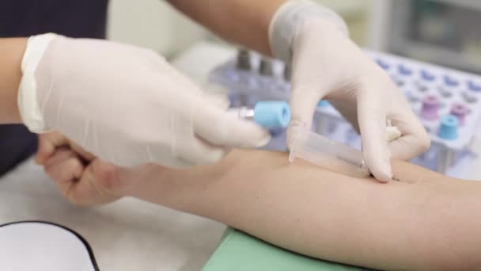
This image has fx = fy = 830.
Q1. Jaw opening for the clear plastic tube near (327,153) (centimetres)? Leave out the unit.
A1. 2.0

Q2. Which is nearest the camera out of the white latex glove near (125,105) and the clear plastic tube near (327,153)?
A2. white latex glove

